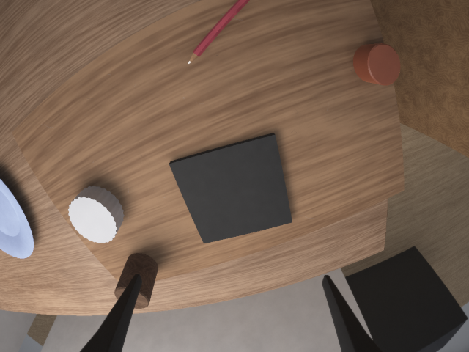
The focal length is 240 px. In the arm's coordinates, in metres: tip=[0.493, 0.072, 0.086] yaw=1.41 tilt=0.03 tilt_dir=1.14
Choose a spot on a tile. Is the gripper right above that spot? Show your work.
Tile: at (234, 188)
Spot straight below the gripper: (228, 187)
Gap right in the picture ≈ 0.005 m
Gap up in the picture ≈ -0.002 m
Picture right, in the arm's axes = (cos(yaw), sin(yaw)) = (cos(1.41), sin(1.41)) = (0.160, 0.987)
Picture up, in the arm's axes = (-sin(yaw), cos(yaw)) = (-0.987, 0.160)
Move = gap right × picture right + gap up × picture up = 0.005 × (0.160, 0.987) + (-0.002) × (-0.987, 0.160) = (0.003, 0.005) m
Target = tip + move = (0.493, 0.072) + (0.003, 0.005) = (0.496, 0.077) m
Length of the move = √(0.003² + 0.005²) = 0.006 m
Lined up (within 0.02 m)? 0.006 < 0.02, so yes
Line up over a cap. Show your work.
Cap: at (96, 214)
Spot straight below the gripper: (228, 187)
Gap right in the picture ≈ -0.133 m
Gap up in the picture ≈ -0.023 m
Picture right, in the arm's axes = (cos(yaw), sin(yaw)) = (cos(1.41), sin(1.41)) = (0.160, 0.987)
Picture up, in the arm's axes = (-sin(yaw), cos(yaw)) = (-0.987, 0.160)
Move = gap right × picture right + gap up × picture up = -0.133 × (0.160, 0.987) + (-0.023) × (-0.987, 0.160) = (0.001, -0.135) m
Target = tip + move = (0.493, 0.072) + (0.001, -0.135) = (0.494, -0.063) m
Length of the move = √(0.001² + (-0.135)²) = 0.135 m
Already lined up (within 0.02 m)? 0.135 ≥ 0.02, so no
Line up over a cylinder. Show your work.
Cylinder: at (146, 273)
Spot straight below the gripper: (228, 187)
Gap right in the picture ≈ -0.093 m
Gap up in the picture ≈ -0.100 m
Picture right, in the arm's axes = (cos(yaw), sin(yaw)) = (cos(1.41), sin(1.41)) = (0.160, 0.987)
Picture up, in the arm's axes = (-sin(yaw), cos(yaw)) = (-0.987, 0.160)
Move = gap right × picture right + gap up × picture up = -0.093 × (0.160, 0.987) + (-0.100) × (-0.987, 0.160) = (0.084, -0.108) m
Target = tip + move = (0.493, 0.072) + (0.084, -0.108) = (0.577, -0.036) m
Length of the move = √(0.084² + (-0.108)²) = 0.137 m
Already lined up (within 0.02 m)? 0.137 ≥ 0.02, so no
